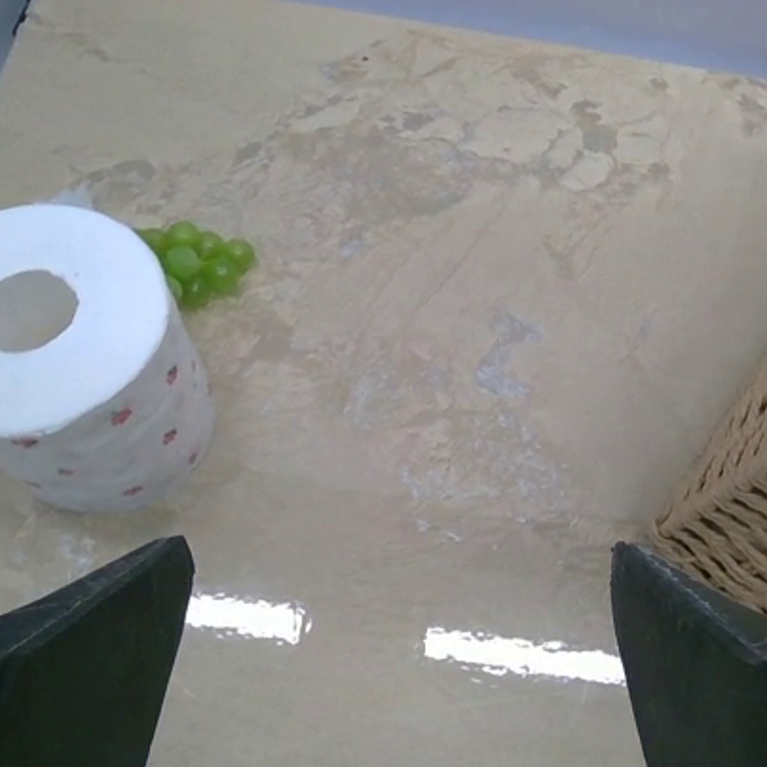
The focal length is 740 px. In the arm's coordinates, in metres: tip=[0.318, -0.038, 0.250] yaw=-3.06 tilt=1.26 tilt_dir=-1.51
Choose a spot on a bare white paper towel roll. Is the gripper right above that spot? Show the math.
Bare white paper towel roll: at (95, 414)
Going straight down, the gripper lands at: (380, 681)
Error right in the image ≈ -0.116 m
Error up in the image ≈ 0.088 m
Image right, in the arm's axes = (cos(yaw), sin(yaw)) = (cos(-3.06), sin(-3.06)) = (-0.997, -0.082)
Image up, in the arm's axes = (-sin(yaw), cos(yaw)) = (0.082, -0.997)
Move = error right × image right + error up × image up = -0.116 × (-0.997, -0.082) + 0.088 × (0.082, -0.997) = (0.123, -0.078) m
Goal = tip + move = (0.318, -0.038) + (0.123, -0.078) = (0.441, -0.116) m
Length of the move = √(0.123² + (-0.078)²) = 0.146 m
Lined up (within 0.02 m)? 0.146 ≥ 0.02, so no
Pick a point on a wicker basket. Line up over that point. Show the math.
Wicker basket: at (737, 526)
Going straight down, the gripper lands at: (380, 681)
Error right in the image ≈ 0.157 m
Error up in the image ≈ 0.059 m
Image right, in the arm's axes = (cos(yaw), sin(yaw)) = (cos(-3.06), sin(-3.06)) = (-0.997, -0.082)
Image up, in the arm's axes = (-sin(yaw), cos(yaw)) = (0.082, -0.997)
Move = error right × image right + error up × image up = 0.157 × (-0.997, -0.082) + 0.059 × (0.082, -0.997) = (-0.152, -0.072) m
Goal = tip + move = (0.318, -0.038) + (-0.152, -0.072) = (0.166, -0.110) m
Length of the move = √((-0.152)² + (-0.072)²) = 0.168 m
Lined up already (within 0.02 m)? 0.168 ≥ 0.02, so no
